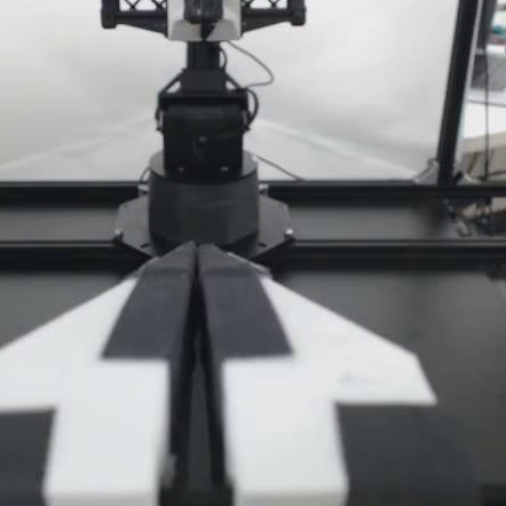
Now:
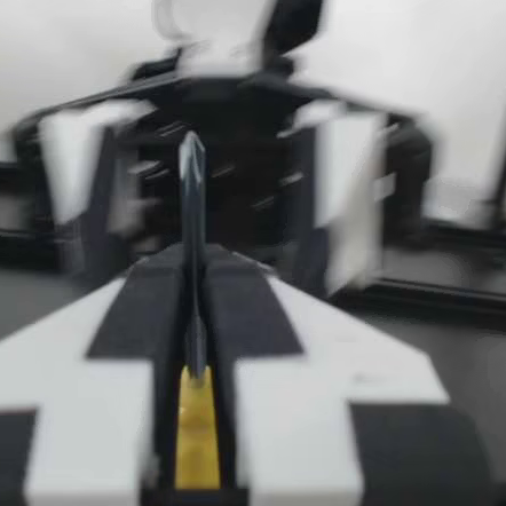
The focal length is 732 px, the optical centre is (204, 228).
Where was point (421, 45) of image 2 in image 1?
[363, 30]
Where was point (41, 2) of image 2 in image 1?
[28, 38]
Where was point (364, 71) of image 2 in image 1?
[317, 58]
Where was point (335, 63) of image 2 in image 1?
[291, 55]
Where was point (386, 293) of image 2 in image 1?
[350, 252]
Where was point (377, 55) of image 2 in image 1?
[326, 43]
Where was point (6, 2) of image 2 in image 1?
out of view
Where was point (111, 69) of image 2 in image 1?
[97, 86]
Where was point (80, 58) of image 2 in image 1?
[68, 81]
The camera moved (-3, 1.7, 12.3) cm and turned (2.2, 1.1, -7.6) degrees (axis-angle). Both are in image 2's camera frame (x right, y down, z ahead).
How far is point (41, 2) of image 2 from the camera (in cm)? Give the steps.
Match in image 1: (28, 38)
Lens distortion: small
With the camera's turn undone = (28, 38) rotated by (-2.2, -1.1, 7.6) degrees = (40, 45)
Shift in y = 45 - 2 = 43 px
Pixels from centre = 45 - 228 = -183 px
Depth = (focal length · move down - pixels from centre · move ahead) / shift = (732 · 1.7 - (-183) · 12.3) / 43 = (1244.4 - (-2250.9)) / 43 = 3495.3 / 43 = 81.3 cm
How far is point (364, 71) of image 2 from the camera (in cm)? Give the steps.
Match in image 1: (317, 58)
Lens distortion: small
With the camera's turn undone = (317, 58) rotated by (-2.2, -1.1, 7.6) degrees = (321, 103)
Shift in x = 321 - 364 = -43 px
Pixels from centre = 321 - 204 = 117 px
Depth = (focal length · move right - pixels from centre · move ahead) / shift = (732 · (-3) - 117 · 12.3) / (-43) = (-2196 - 1439.1) / (-43) = -3635.1 / (-43) = 84.5 cm
